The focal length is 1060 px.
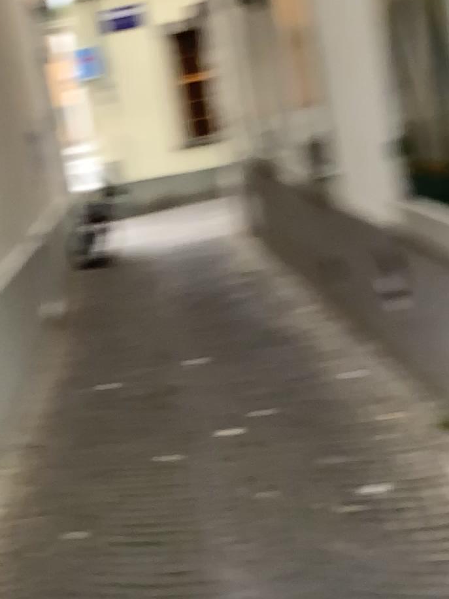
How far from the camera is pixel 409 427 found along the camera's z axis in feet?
14.7

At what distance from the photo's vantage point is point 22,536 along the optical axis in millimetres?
3997

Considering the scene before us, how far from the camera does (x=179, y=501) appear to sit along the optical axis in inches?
163

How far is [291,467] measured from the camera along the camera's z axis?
4299 millimetres

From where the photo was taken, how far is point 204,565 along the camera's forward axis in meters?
3.52
